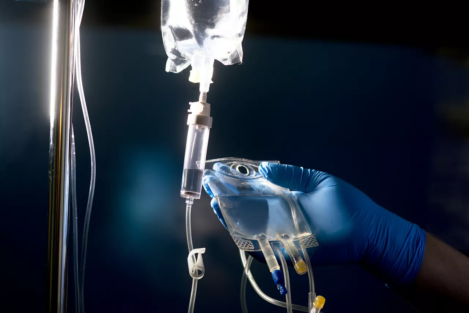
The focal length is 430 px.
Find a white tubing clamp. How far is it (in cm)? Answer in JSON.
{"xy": [196, 264], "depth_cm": 35.4}
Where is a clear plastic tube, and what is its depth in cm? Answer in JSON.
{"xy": [268, 254], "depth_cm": 37.0}
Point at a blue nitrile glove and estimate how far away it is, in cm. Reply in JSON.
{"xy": [348, 225], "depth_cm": 45.2}
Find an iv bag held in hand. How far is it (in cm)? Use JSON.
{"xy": [255, 206], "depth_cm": 40.2}
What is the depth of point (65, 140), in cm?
30.7
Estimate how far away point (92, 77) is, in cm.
53.5
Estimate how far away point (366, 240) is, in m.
0.456
